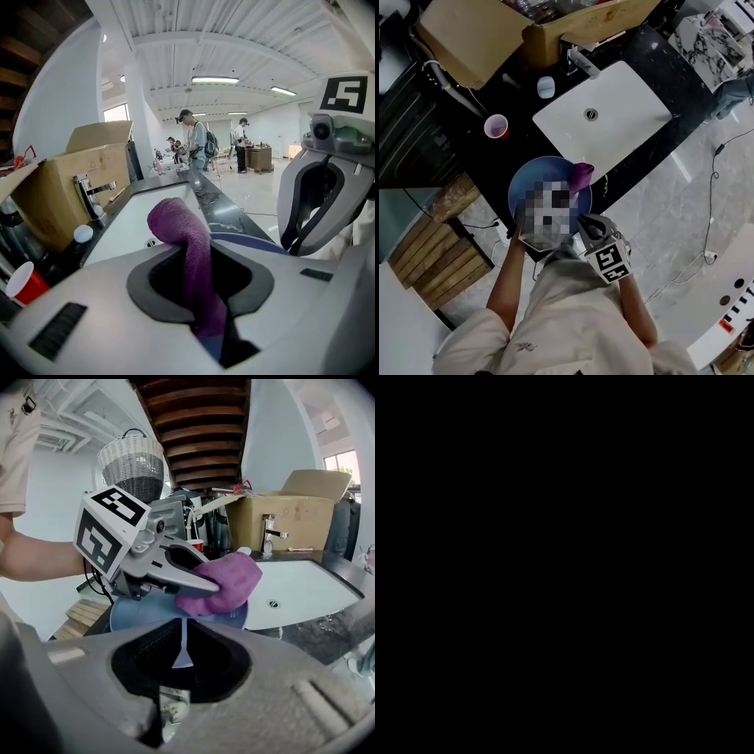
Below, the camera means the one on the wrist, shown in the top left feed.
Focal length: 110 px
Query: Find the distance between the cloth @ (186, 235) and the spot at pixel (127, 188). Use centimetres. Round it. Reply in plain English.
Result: Straight-line distance, the cloth @ (186, 235) to the spot at pixel (127, 188): 69 centimetres.
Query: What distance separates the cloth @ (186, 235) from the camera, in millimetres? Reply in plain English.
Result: The cloth @ (186, 235) lies at roughly 90 millimetres from the camera.
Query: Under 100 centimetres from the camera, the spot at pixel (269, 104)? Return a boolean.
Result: false
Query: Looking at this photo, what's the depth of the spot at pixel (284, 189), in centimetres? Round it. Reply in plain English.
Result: Looking through the camera, the spot at pixel (284, 189) is about 9 centimetres away.
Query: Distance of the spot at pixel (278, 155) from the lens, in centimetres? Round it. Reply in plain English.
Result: Relative to the camera, the spot at pixel (278, 155) sits at a depth of 380 centimetres.
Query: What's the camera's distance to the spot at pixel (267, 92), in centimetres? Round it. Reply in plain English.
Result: The spot at pixel (267, 92) sits 261 centimetres from the camera.
